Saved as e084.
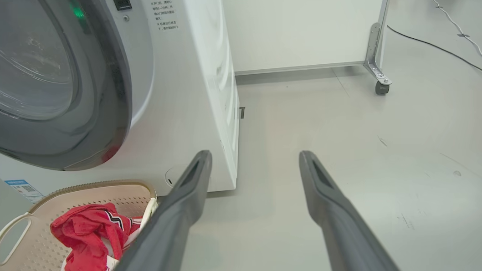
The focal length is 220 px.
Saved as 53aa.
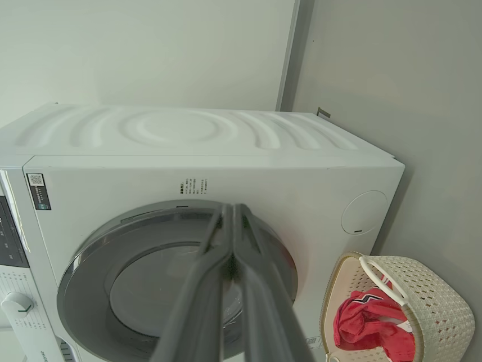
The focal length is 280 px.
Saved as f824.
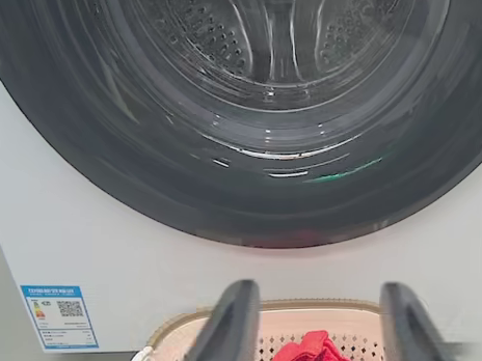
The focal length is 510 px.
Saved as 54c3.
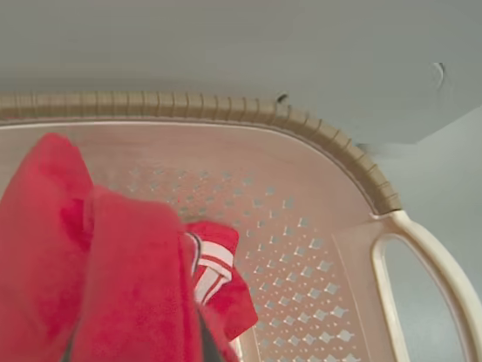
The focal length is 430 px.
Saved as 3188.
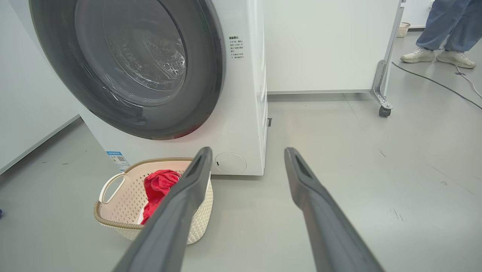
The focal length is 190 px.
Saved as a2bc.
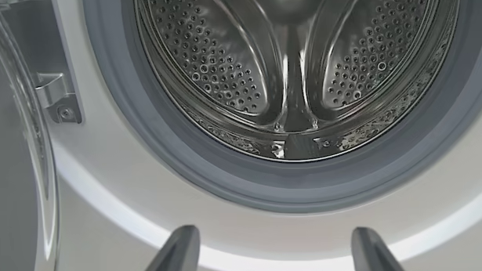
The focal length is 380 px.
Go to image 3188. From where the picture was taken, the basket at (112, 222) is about 427 mm away.
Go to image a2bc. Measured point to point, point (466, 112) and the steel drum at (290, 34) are 364 mm apart.
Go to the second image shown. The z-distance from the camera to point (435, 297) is 440 mm.
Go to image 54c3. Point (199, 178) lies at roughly 216 mm from the camera.
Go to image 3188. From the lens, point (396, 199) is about 557 mm away.
